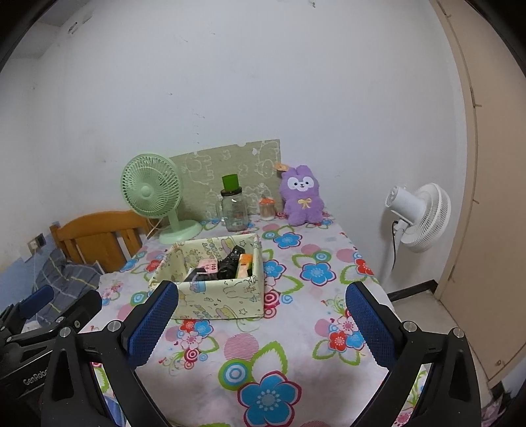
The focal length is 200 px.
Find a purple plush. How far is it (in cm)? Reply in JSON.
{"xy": [300, 187], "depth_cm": 66.1}
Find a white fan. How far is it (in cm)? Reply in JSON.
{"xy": [424, 211], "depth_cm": 57.6}
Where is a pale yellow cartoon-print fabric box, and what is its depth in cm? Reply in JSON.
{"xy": [234, 298], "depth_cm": 31.5}
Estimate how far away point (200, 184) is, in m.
0.766
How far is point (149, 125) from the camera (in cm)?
65.5
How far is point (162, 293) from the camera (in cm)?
9.2
